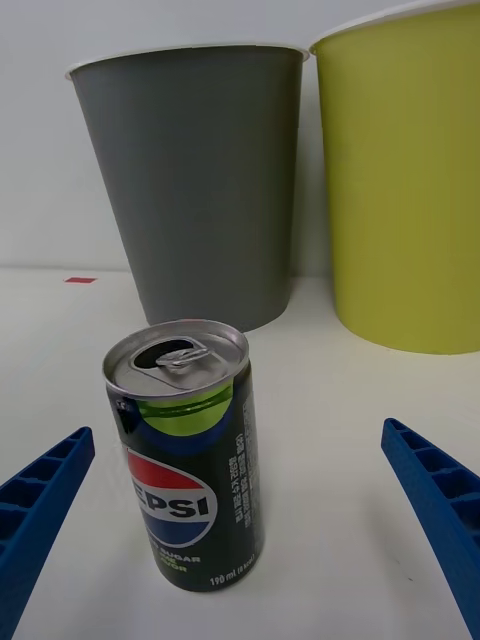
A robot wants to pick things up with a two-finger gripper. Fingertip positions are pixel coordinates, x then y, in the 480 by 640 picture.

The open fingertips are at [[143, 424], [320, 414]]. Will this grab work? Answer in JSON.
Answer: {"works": false, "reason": "finger_hits_object"}

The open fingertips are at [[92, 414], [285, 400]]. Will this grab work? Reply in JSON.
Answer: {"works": true}

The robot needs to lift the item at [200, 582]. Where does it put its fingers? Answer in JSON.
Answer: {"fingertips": [[88, 435], [278, 398]]}

